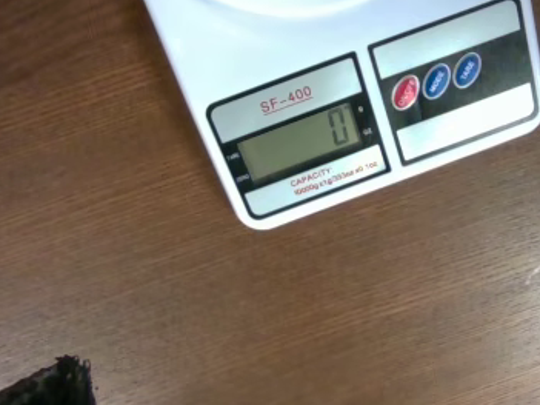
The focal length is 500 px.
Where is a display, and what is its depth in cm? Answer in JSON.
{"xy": [319, 134], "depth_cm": 22.1}
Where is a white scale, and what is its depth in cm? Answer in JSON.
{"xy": [353, 46], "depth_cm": 21.0}
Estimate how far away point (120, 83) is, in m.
0.226
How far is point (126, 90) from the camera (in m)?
0.227
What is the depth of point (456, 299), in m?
0.267
